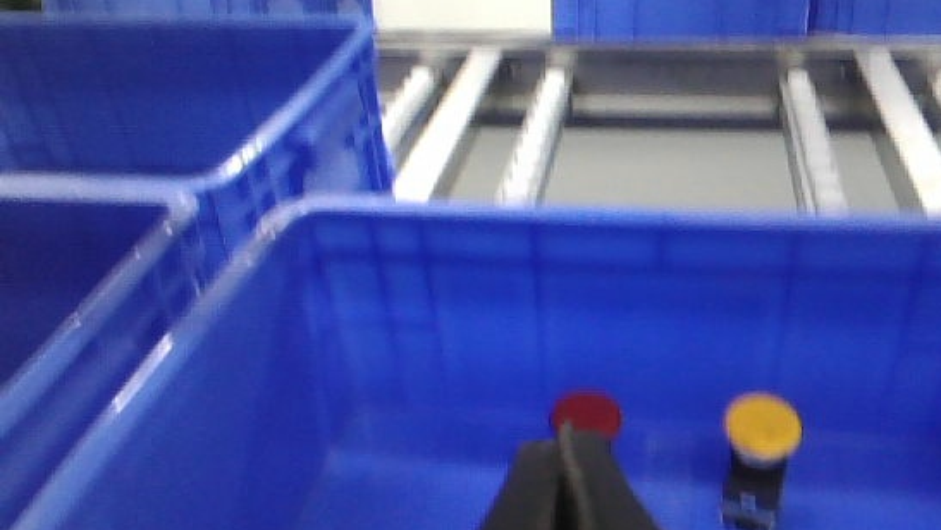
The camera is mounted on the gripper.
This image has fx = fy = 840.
Prompt: Please work out how wide the yellow button @ (762, 422) is.
Response: About 0.037 meters, judging by the image.

